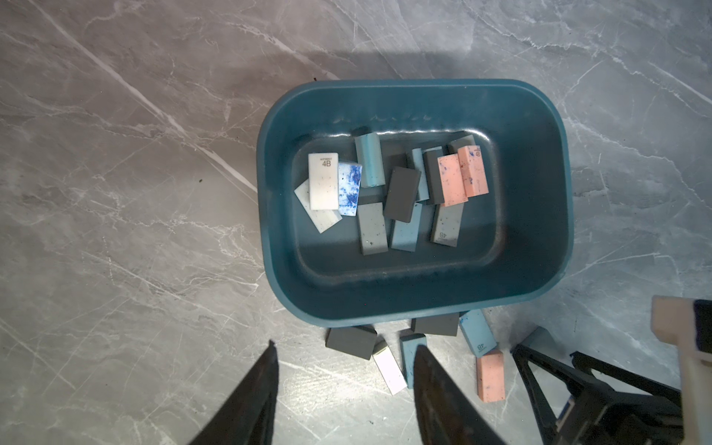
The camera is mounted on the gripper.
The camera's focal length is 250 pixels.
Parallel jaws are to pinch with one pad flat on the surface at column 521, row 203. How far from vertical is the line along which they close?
84°
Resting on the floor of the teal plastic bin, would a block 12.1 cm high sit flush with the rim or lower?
no
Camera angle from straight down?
9°
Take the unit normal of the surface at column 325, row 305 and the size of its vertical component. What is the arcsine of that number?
7°
